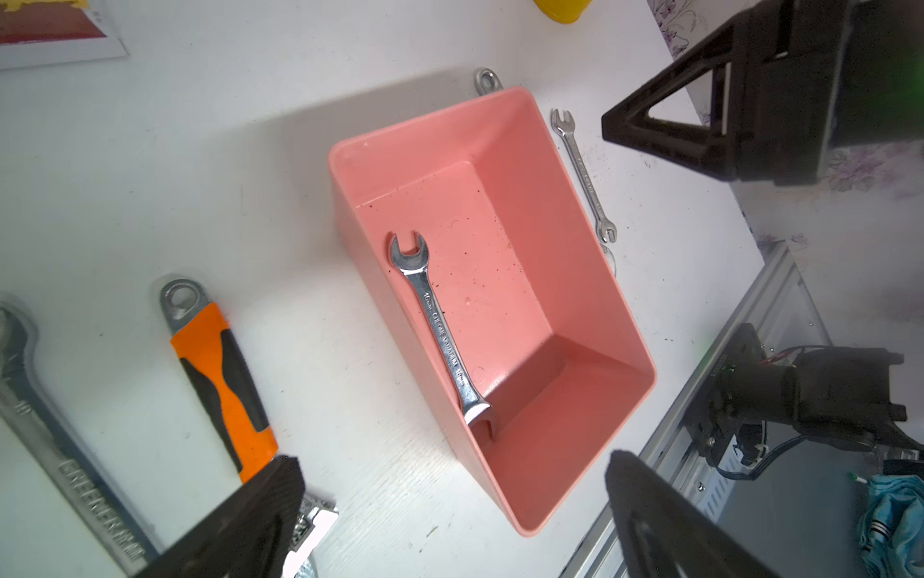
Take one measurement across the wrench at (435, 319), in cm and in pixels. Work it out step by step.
True span ≈ 13.8 cm
Endpoints: (409, 254), (478, 421)
Apparent span = √((478 - 409)² + (421 - 254)²) = 181 px
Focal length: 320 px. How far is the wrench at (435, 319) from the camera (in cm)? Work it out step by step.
Depth = focal length × true span / apparent span = 320 × 13.8 / 181 = 24.4 cm
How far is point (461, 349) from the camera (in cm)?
27.2
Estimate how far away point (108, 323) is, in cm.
18.2
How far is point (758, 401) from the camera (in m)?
0.378
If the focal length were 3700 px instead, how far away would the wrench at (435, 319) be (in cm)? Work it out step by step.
Depth = focal length × true span / apparent span = 3700 × 13.8 / 181 = 282.1 cm
